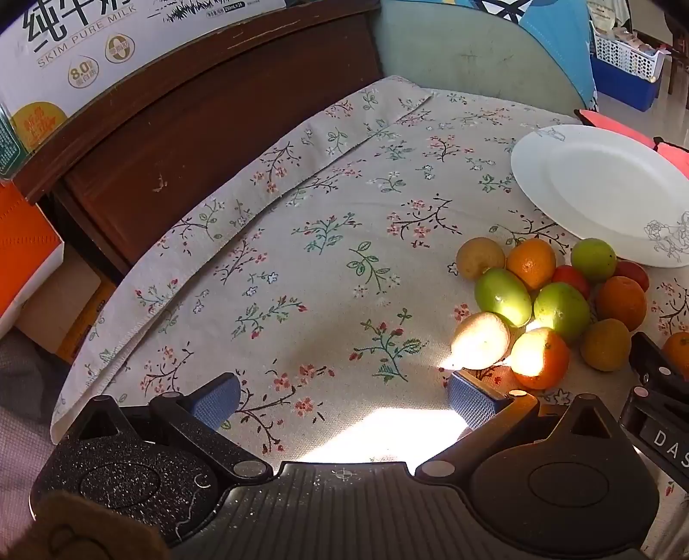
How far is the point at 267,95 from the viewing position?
0.28 m

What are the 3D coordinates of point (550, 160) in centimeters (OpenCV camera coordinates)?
(19.1, -12.8, 23.5)

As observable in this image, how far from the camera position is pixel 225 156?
272 millimetres

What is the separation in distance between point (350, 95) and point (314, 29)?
0.10m

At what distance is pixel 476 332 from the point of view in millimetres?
144

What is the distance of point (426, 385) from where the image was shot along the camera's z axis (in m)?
0.16

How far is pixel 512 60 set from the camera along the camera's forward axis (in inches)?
11.71

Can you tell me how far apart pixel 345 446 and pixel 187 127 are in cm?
27.5

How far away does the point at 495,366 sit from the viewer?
6.02 inches

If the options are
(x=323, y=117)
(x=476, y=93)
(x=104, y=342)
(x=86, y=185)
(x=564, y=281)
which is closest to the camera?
(x=564, y=281)

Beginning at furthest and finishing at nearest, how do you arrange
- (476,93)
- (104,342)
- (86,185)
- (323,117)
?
(476,93) → (323,117) → (104,342) → (86,185)

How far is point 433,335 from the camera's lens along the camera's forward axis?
17.4 centimetres

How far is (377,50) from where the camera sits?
396 millimetres

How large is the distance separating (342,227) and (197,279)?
13.5cm

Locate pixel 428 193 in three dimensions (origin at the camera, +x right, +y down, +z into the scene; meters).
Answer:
(0.068, -0.085, 0.246)

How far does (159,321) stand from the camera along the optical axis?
24.3cm

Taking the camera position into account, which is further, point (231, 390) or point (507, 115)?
point (507, 115)

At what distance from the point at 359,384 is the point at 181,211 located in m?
0.22

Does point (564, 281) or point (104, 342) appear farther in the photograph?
point (104, 342)

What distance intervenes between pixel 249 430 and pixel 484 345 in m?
0.13

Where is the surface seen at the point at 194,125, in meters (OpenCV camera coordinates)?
(-0.134, -0.153, 0.233)

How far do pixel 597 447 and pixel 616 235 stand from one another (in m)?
0.19

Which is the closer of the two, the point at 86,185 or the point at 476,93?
the point at 86,185
